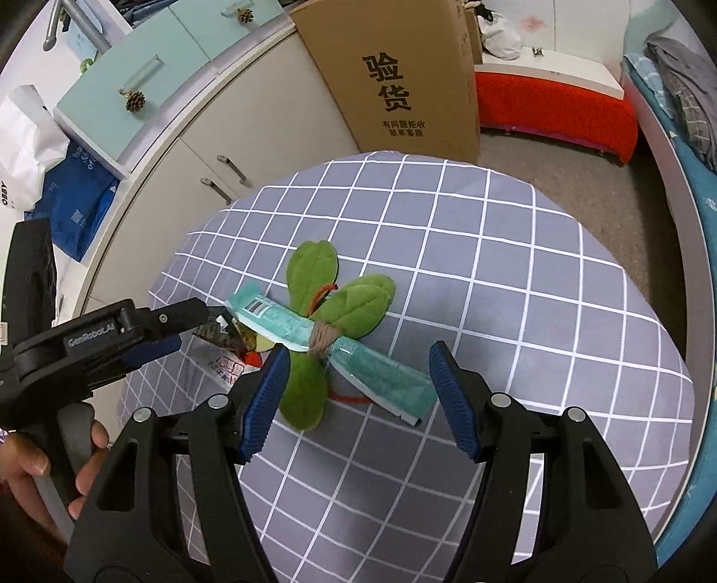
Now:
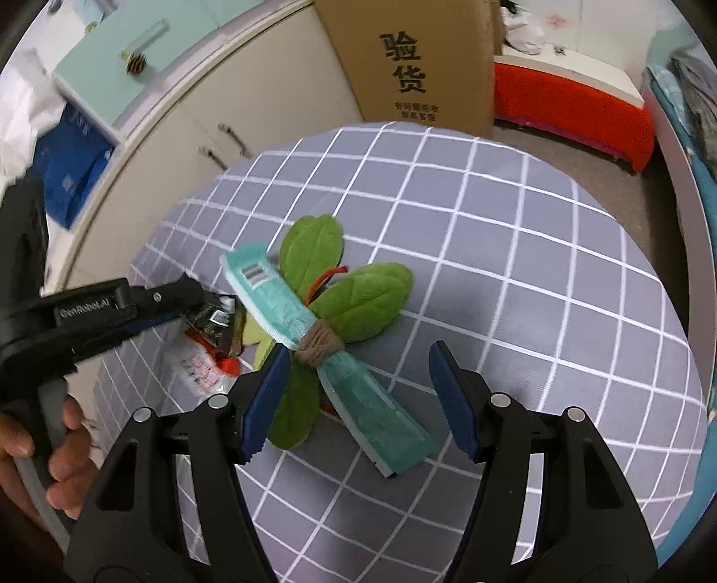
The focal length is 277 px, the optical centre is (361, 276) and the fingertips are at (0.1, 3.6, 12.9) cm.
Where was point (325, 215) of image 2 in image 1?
[322, 241]
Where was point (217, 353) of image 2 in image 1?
[239, 351]
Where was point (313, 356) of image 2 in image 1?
[320, 350]
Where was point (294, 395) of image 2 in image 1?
[306, 383]
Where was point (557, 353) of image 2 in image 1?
[520, 337]
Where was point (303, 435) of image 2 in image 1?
[316, 419]
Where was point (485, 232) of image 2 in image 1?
[454, 243]
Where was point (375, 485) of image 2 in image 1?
[378, 458]
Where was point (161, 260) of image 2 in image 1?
[180, 286]
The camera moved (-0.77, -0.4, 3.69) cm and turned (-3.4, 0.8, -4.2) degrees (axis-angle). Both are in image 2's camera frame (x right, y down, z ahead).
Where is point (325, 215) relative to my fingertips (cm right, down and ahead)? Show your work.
Match in image 1: (322, 241)
Lens distortion: small
Without the rotation = (322, 241) rotated by (3.4, -0.8, 4.2) degrees = (321, 221)
Parallax in y = 221 - 215 = 6 px, too small to triangulate
Depth ~ 17.4 cm
Right of the camera = (x - centre x) * depth / focal length = (325 - 361) * 17.4 / 277 = -2.3 cm
Down from the camera = (y - centre y) * depth / focal length = (215 - 276) * 17.4 / 277 = -3.8 cm
Offset = (right, down, depth) - fingertips = (-2.3, -3.8, 17.4) - (0.1, 3.6, 12.9) = (-2.4, -7.4, 4.5) cm
Would closing now pinch that exact spot? no
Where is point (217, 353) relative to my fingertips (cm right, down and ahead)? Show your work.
Match in image 1: (239, 351)
Lens distortion: too large to triangulate
Depth ~ 15.5 cm
Right of the camera ~ -9.3 cm
Down from the camera ~ 5.0 cm
Offset = (right, down, depth) - fingertips = (-9.3, 5.0, 15.5) - (0.1, 3.6, 12.9) = (-9.4, 1.4, 2.6) cm
Would closing now pinch that exact spot? no
